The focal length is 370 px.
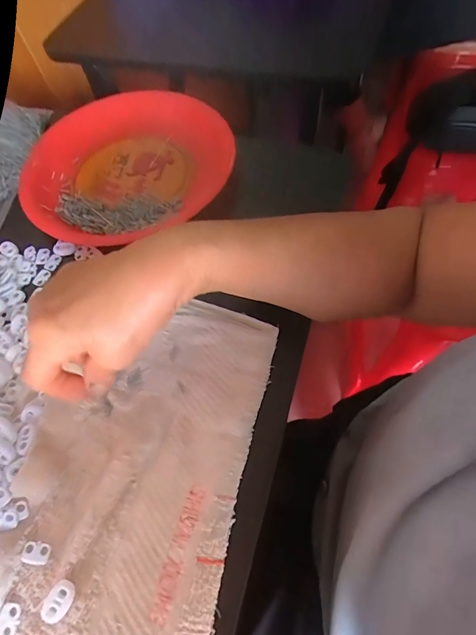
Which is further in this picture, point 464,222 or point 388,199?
point 388,199

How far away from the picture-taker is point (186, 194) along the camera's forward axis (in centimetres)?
39.2

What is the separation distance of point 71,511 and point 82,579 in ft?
0.14

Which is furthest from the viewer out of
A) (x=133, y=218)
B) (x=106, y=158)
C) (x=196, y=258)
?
(x=106, y=158)

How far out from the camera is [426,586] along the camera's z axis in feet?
0.64

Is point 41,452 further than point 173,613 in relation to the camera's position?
Yes

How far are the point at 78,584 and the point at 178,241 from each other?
22.7 cm

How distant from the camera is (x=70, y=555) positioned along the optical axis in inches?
9.45

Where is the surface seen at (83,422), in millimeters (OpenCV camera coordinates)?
(-120, 82, 287)

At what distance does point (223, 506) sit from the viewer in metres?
0.25

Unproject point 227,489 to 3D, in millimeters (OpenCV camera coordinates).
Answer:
(-7, 117, 252)

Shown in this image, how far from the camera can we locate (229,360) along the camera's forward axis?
0.30 meters

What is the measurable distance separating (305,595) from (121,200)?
461mm

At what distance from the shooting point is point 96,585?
0.24m

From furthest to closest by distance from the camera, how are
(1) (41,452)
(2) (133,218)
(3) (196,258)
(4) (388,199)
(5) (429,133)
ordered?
1. (4) (388,199)
2. (5) (429,133)
3. (2) (133,218)
4. (1) (41,452)
5. (3) (196,258)

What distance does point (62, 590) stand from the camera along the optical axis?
231 millimetres

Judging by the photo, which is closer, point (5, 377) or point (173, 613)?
point (173, 613)

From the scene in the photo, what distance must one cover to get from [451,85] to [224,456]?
0.95 m

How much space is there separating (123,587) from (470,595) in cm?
19.8

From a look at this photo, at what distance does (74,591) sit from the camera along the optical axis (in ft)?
0.77

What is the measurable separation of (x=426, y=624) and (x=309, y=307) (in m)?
0.20

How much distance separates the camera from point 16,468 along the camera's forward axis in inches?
10.27

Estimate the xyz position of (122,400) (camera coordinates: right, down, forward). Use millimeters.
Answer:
(-92, 66, 293)
